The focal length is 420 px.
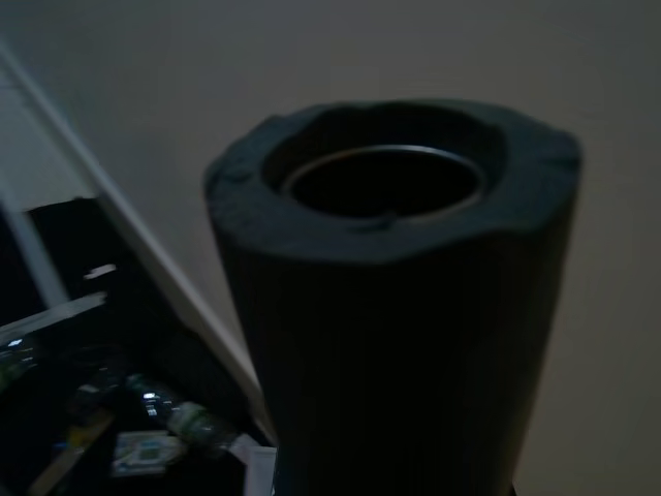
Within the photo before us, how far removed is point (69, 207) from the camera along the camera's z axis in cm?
89.1

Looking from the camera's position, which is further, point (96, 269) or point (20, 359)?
point (96, 269)

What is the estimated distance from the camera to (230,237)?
7.5 cm

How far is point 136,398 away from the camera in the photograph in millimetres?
633

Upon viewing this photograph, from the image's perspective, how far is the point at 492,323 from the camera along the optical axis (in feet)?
0.312

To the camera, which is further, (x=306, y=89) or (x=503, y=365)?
(x=306, y=89)

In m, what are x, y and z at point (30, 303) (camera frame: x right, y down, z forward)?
(-0.516, 0.099, 0.718)

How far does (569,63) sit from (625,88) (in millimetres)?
32

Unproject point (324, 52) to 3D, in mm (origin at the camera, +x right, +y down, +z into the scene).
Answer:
(-6, -163, 355)

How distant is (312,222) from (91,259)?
879 millimetres

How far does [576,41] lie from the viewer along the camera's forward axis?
232 mm

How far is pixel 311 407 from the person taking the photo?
2.95 inches

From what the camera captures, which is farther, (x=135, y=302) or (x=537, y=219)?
(x=135, y=302)

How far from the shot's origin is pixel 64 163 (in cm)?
97.8

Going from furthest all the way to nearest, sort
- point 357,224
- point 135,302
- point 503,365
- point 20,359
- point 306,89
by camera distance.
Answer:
point 135,302
point 20,359
point 306,89
point 503,365
point 357,224

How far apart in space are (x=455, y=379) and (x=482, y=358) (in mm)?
16

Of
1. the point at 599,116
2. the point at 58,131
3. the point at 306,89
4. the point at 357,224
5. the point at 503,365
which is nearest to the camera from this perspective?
the point at 357,224

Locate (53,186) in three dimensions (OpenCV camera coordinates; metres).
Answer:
(-0.613, -0.130, 0.921)

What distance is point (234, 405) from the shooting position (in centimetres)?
66.8

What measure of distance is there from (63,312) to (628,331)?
2.613 ft

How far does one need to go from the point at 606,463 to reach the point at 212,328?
0.559 meters

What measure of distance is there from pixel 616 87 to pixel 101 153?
2.827 ft

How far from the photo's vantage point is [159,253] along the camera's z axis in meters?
0.765
